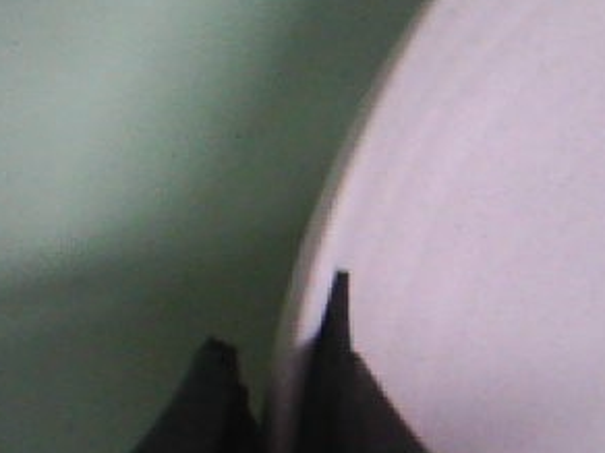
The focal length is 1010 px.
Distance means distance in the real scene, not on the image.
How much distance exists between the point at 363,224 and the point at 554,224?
50mm

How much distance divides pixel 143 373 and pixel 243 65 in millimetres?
53

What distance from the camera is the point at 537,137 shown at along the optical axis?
0.17m

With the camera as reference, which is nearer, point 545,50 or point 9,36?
point 9,36

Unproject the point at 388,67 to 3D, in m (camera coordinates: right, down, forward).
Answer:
(0.011, -0.021, 0.134)

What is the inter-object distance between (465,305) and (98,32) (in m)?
0.07

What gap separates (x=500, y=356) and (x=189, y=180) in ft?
0.20

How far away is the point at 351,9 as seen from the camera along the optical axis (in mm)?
181

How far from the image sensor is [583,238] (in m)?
0.18

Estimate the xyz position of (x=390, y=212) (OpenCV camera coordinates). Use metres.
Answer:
(0.013, -0.002, 0.150)

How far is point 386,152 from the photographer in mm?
143

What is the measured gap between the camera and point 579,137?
0.18m

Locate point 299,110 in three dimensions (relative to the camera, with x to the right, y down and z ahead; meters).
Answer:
(-0.001, -0.020, 0.173)

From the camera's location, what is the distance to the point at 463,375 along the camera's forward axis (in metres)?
0.17

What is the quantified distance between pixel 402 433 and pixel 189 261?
0.217 ft

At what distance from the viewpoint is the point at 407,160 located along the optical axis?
15.1 centimetres

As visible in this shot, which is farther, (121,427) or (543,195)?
(543,195)

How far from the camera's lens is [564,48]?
0.17 m

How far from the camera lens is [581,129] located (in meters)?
0.18

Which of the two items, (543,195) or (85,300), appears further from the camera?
(543,195)
